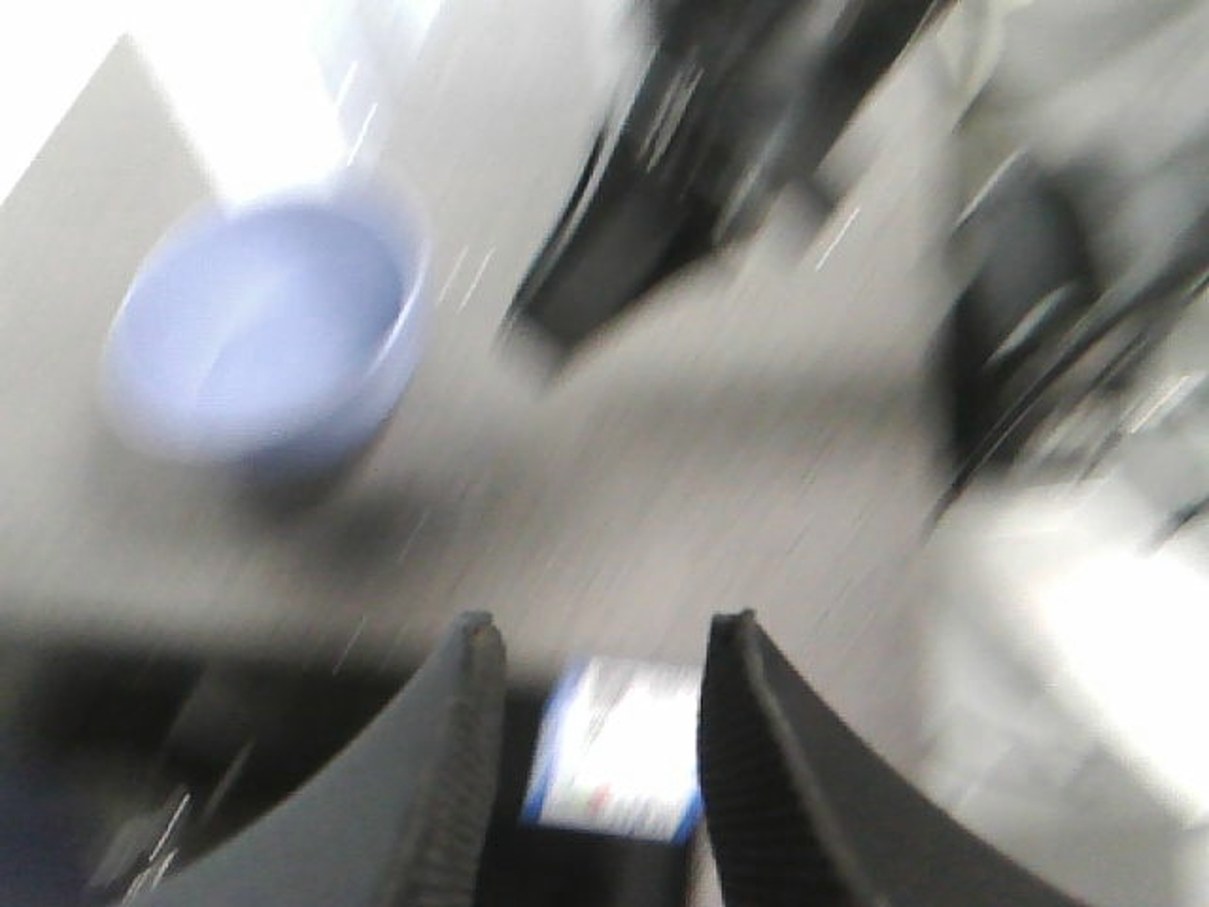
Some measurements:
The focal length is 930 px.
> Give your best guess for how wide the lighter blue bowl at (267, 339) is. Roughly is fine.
Approx. 15 centimetres
